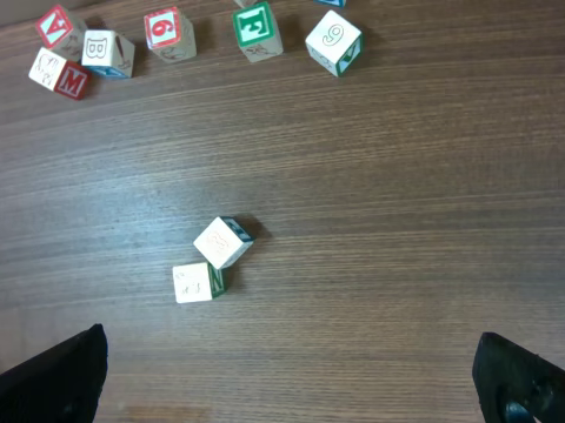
In this gripper-camera shot, is the green-and-white cube at pixel 198,277 positioned within 10cm of the fingertips, measured point to point?

no

Which way do you shift the gripper sideways to narrow the gap between it and the pale cube at pixel 225,240?

left

